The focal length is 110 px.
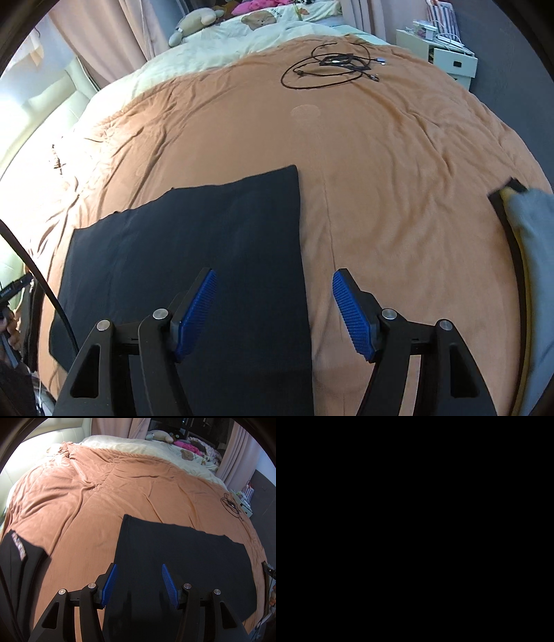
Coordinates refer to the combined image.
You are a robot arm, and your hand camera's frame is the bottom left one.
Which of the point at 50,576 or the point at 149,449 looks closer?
the point at 50,576

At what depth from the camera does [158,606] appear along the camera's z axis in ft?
0.579

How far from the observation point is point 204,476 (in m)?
0.678

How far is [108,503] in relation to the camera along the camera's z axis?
351 mm

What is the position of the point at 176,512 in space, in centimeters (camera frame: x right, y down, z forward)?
(14.7, -9.5, 38.0)

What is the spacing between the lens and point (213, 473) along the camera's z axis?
43.37 inches

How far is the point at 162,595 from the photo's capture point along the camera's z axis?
7.55 inches

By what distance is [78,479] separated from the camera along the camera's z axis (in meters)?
0.410

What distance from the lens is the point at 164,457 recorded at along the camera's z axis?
0.623 meters

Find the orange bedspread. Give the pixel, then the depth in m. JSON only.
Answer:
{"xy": [96, 507], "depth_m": 0.327}

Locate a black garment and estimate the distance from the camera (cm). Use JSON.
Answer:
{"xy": [181, 559], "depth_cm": 24.9}

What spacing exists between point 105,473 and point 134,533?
17.57 inches

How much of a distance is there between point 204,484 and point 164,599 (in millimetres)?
838

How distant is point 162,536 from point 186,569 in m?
0.111

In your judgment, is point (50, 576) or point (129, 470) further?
point (129, 470)

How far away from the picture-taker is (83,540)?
9.79 inches

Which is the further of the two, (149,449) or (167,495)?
(149,449)

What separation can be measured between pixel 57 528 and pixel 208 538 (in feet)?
1.638

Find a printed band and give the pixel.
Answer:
(19, 549)

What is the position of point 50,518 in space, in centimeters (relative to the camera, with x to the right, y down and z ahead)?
(-30.2, -6.5, 26.9)
